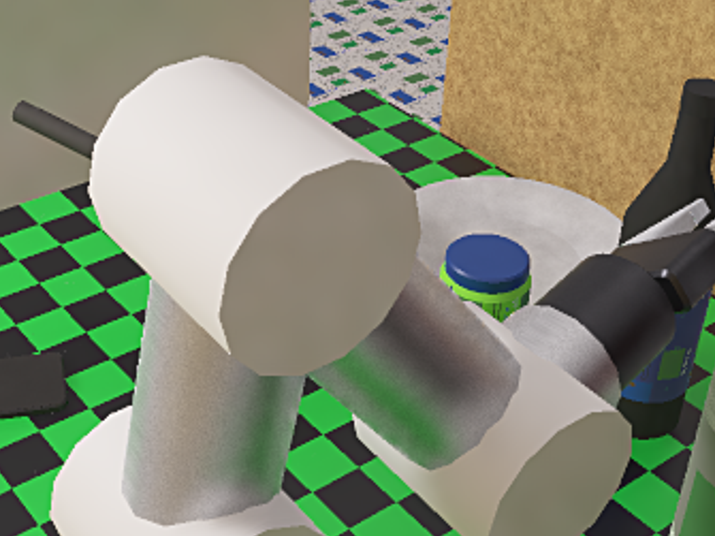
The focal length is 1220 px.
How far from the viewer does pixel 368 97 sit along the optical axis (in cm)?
148.4

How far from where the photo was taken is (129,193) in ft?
1.777

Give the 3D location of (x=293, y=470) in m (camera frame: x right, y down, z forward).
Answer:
(-0.051, 0.159, 0.958)

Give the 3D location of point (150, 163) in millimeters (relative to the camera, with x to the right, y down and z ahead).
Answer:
(-91, -46, 533)

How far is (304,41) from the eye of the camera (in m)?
1.580

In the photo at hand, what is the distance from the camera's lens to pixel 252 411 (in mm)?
570

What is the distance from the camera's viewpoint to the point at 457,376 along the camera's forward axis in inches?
24.07

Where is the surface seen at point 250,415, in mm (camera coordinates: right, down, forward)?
(-50, 69, 571)

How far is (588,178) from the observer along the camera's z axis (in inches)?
57.52

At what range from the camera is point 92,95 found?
1.409 m

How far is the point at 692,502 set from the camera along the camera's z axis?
83.5 centimetres

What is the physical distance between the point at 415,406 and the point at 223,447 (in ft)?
0.328

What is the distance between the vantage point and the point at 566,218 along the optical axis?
4.117 feet
